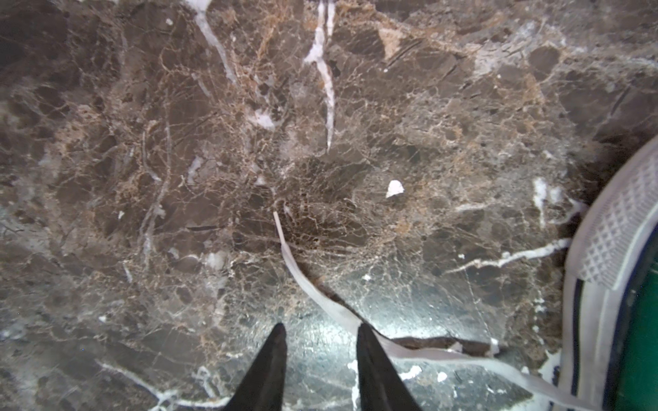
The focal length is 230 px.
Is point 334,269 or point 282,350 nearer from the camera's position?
point 282,350

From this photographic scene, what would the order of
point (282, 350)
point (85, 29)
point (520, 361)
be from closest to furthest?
point (282, 350), point (85, 29), point (520, 361)

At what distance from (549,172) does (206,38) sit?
20.4cm

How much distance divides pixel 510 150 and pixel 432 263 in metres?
0.07

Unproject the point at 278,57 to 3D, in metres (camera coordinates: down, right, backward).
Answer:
(-0.075, -0.022, -0.125)

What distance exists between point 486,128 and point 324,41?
3.97 inches

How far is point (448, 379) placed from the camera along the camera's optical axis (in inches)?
5.71

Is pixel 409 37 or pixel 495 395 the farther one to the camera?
pixel 495 395

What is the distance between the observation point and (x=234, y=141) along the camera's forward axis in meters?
0.13

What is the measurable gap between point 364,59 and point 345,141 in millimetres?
42

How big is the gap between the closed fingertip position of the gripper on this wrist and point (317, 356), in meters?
0.06

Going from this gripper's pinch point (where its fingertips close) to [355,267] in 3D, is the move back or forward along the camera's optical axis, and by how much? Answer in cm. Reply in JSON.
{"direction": "forward", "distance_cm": 4.3}

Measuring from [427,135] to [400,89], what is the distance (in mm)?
28

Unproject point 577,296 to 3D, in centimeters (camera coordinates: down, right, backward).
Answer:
(4.8, 14.6, -13.0)

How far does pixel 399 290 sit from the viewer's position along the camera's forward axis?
139 millimetres

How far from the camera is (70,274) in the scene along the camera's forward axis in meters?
0.14

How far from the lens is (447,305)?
5.51 inches

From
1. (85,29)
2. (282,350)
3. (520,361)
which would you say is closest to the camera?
(282,350)

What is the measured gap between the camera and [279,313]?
0.459 feet

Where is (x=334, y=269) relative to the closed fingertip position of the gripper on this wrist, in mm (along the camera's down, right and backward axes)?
(-15, 10, -43)

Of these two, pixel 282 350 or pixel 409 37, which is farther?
pixel 409 37

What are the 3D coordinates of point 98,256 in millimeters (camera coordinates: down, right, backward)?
(28, -130, -135)

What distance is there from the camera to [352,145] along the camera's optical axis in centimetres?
13.0

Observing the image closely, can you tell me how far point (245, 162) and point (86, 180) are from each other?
91mm

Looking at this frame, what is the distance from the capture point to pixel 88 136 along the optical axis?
5.05 inches

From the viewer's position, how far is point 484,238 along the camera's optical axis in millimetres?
136

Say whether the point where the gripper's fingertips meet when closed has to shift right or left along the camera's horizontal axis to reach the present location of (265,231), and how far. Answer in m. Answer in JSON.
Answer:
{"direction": "left", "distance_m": 0.031}
